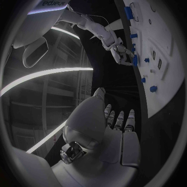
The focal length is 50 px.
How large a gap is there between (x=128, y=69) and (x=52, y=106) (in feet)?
8.37

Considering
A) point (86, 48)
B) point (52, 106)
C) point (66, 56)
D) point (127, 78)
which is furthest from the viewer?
point (66, 56)

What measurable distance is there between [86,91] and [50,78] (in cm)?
163.5

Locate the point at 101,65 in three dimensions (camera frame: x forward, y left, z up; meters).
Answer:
(1.535, -0.218, 0.685)

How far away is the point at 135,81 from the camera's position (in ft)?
2.79

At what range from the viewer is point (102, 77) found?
1.39 m

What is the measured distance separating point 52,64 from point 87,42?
162.2cm

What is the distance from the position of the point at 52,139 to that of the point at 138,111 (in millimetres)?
2874

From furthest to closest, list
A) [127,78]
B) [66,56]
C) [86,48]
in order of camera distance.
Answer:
[66,56]
[86,48]
[127,78]

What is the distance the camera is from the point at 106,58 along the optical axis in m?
1.25

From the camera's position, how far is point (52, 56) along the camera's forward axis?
156.0 centimetres

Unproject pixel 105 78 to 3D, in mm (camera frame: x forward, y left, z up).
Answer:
(1320, -291, 319)

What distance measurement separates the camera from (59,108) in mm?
2078

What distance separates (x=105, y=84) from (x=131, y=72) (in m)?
0.64

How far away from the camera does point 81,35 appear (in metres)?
1.03

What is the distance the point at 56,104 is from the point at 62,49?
207.2cm

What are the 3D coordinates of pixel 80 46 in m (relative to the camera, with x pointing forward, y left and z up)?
(2.593, 0.804, 2.196)

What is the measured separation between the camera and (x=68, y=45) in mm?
2175

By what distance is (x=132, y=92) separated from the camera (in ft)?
2.70

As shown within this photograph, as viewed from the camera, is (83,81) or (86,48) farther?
(83,81)

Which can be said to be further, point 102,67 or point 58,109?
point 58,109

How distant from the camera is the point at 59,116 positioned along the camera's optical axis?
2.08 m

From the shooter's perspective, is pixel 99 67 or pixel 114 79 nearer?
pixel 114 79
